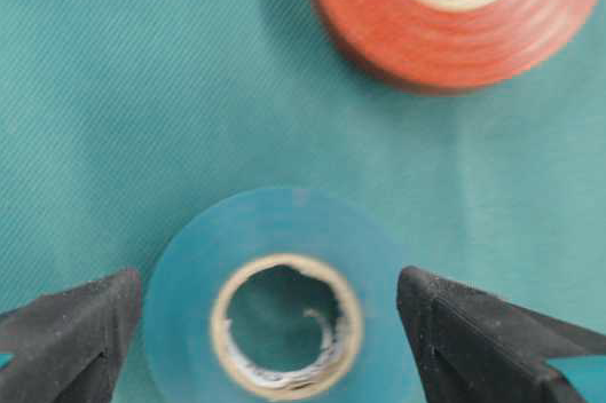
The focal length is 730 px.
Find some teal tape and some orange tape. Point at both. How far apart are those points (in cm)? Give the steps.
Teal tape: at (280, 325), depth ≈ 20.0 cm
Orange tape: at (456, 38), depth ≈ 18.0 cm
Difference in the image plane ≈ 8.4 cm
Depth difference = 20.0 − 18.0 = 2.0 cm
Total distance = √(difference in the image plane² + depth difference²) = √(8.4² + 2.0²) = 8.6 cm
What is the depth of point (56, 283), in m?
0.200
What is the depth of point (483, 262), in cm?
20.1
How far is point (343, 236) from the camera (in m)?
0.185
